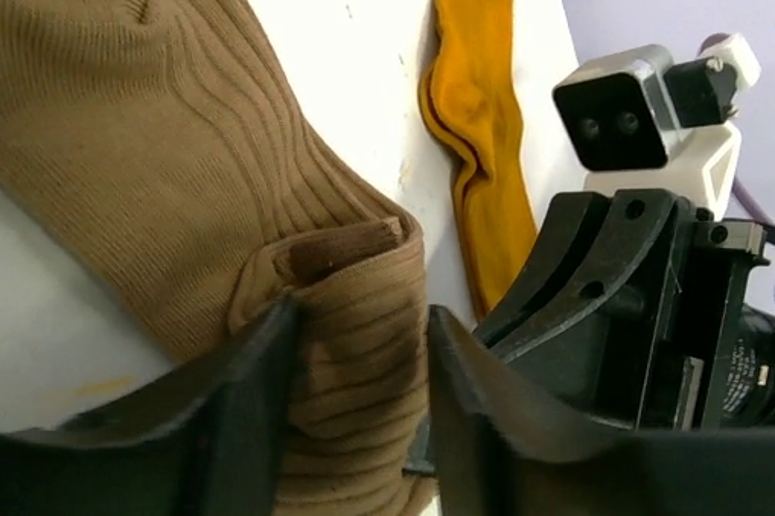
Operator: Looking at a transparency of this image from its reverse side, is the tan-brown sock seen at <127, 105> to the right or left?
A. right B. left
Robot: A
Operator: Which way should the tan-brown sock seen at <127, 105> slide to reach the nearer side edge of the photo, left or right?
A. right B. left
Robot: B
Operator: Is the gripper's right side, from the camera's view, the side facing the mustard-orange sock seen at <484, 105>?
A. no B. yes
Robot: B
